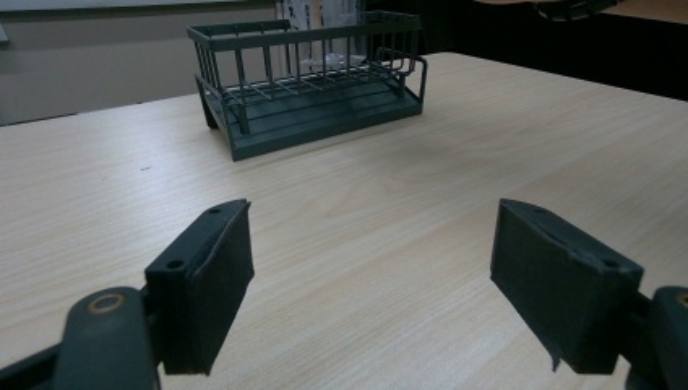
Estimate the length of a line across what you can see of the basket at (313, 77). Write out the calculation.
True size ≈ 10.7 cm
Edges: (303, 29), (320, 138)
Apparent size = sqrt((320 - 303)^2 + (138 - 29)^2) = 110 px
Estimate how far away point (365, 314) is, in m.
0.188
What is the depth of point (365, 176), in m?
0.313
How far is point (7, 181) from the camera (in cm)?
30.7
